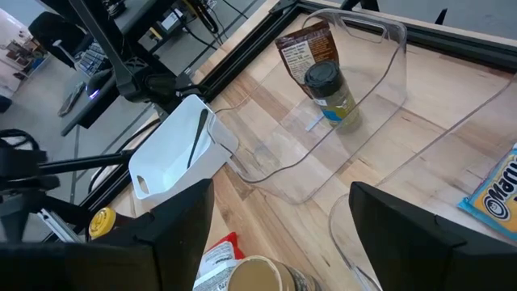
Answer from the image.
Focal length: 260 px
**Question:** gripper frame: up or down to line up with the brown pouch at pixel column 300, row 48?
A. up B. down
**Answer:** A

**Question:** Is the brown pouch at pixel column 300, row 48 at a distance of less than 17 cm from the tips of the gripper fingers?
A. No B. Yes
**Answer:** A

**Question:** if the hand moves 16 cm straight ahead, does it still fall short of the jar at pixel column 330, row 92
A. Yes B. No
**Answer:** A

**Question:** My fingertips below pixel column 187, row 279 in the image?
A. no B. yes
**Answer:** A

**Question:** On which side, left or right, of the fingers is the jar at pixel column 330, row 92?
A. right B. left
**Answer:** A

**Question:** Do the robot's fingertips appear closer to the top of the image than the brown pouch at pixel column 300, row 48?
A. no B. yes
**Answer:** A

